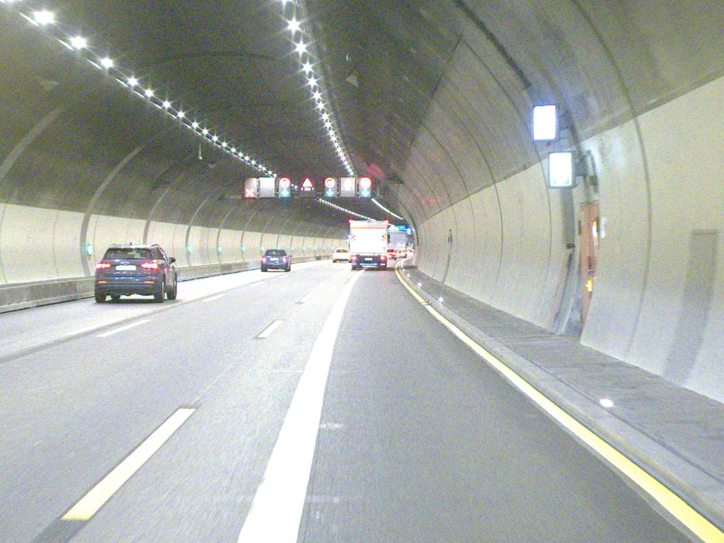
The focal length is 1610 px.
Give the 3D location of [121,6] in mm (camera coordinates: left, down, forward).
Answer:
(6588, -7206, 43950)

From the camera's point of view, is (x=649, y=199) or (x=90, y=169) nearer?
(x=649, y=199)

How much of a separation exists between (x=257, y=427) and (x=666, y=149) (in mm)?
7743

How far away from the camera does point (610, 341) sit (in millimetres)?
22069

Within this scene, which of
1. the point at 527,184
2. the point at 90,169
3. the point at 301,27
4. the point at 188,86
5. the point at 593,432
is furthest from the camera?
the point at 90,169

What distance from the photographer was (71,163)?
63884 mm

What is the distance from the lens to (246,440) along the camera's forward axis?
12.4 metres

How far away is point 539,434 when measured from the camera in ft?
44.0

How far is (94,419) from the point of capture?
13368mm

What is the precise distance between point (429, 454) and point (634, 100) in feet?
29.5

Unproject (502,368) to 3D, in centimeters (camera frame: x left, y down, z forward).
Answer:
(-183, 125, 2084)

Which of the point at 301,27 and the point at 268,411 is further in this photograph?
the point at 301,27

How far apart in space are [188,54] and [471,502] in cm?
4736

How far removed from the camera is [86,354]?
20781 mm

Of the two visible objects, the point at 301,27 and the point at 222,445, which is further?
the point at 301,27

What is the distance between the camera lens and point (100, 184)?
72.3 metres

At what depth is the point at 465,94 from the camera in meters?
37.1

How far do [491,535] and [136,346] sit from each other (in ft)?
48.5

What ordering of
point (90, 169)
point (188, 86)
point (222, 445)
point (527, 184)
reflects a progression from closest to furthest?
point (222, 445) < point (527, 184) < point (188, 86) < point (90, 169)

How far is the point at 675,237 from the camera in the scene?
18880 millimetres

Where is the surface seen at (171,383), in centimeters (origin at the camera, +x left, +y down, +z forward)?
(201, 118, 1698)

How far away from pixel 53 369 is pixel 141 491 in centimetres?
897

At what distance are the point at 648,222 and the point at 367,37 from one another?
22.2 m
